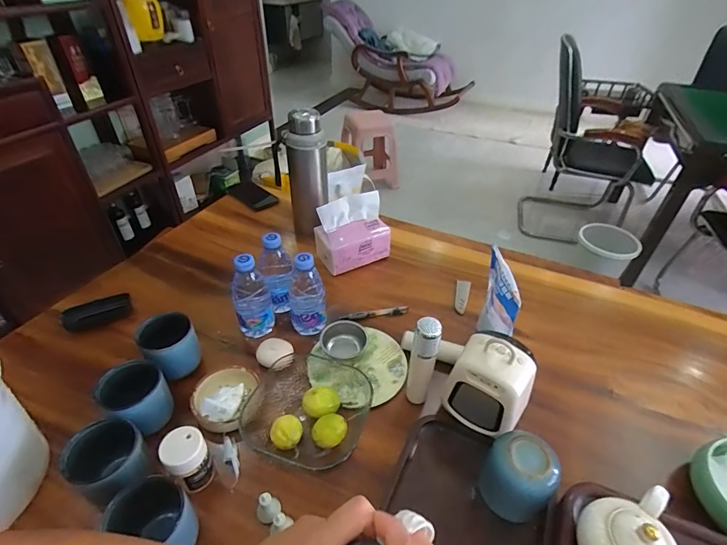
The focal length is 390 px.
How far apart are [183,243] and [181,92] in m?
1.467

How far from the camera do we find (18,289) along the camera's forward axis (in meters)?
1.552

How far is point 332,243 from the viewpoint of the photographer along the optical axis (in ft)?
2.746

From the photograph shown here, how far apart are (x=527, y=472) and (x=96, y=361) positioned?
27.02 inches

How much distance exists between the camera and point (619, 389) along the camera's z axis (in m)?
0.652

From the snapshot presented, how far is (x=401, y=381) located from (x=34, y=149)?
1.572 metres

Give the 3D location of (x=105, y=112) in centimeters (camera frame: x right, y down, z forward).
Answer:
(-113.9, -70.7, 172.3)

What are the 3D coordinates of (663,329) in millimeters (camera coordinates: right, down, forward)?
(595, 113, 777)

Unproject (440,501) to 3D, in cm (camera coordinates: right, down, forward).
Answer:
(9.8, 29.3, 50.1)

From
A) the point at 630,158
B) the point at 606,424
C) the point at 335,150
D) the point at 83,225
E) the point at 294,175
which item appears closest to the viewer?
the point at 606,424

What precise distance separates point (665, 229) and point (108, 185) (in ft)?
8.225

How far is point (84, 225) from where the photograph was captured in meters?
1.599

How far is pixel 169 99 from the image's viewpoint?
2032 mm

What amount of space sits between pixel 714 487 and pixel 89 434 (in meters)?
0.813

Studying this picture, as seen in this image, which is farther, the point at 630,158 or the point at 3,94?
the point at 630,158

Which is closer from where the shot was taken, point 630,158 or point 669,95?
point 669,95

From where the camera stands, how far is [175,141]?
2054mm

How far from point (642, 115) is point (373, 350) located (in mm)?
2422

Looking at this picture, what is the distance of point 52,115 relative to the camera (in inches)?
58.53

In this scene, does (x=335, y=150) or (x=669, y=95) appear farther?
(x=669, y=95)

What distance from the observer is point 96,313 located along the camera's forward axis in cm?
75.0

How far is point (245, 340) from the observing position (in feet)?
2.359

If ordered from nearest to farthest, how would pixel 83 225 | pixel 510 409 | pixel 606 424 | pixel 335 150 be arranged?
pixel 510 409 → pixel 606 424 → pixel 335 150 → pixel 83 225
